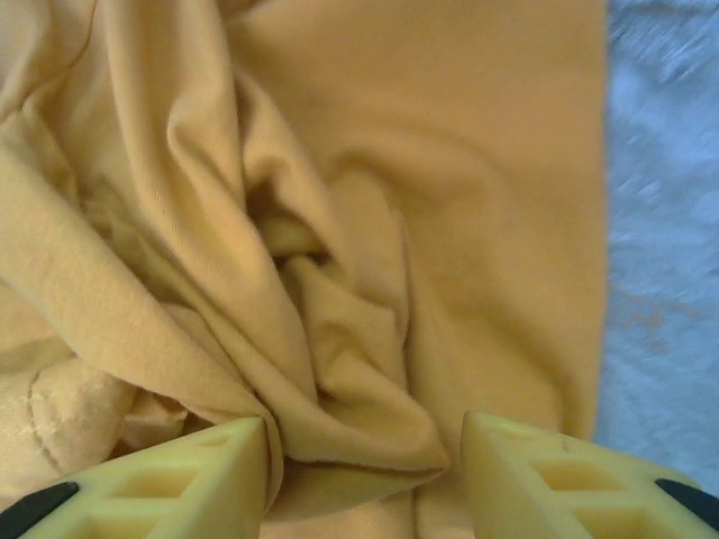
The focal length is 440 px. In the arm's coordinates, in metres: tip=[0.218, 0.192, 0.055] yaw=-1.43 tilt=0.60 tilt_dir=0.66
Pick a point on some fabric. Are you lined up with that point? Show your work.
Fabric: pixel (310, 216)
Going straight down, the gripper lands at: (371, 430)
Offset right in the picture ≈ -0.011 m
Offset up in the picture ≈ 0.048 m
Picture right, in the arm's axes = (cos(yaw), sin(yaw)) = (cos(-1.43), sin(-1.43)) = (0.140, -0.990)
Picture up, in the arm's axes = (-sin(yaw), cos(yaw)) = (0.990, 0.140)
Move = offset right × picture right + offset up × picture up = -0.011 × (0.140, -0.990) + 0.048 × (0.990, 0.140) = (0.046, 0.018) m
Target = tip + move = (0.218, 0.192) + (0.046, 0.018) = (0.264, 0.210) m
Distance to move = √(0.046² + 0.018²) = 0.049 m
Lined up (within 0.02 m)? 0.049 ≥ 0.02, so no
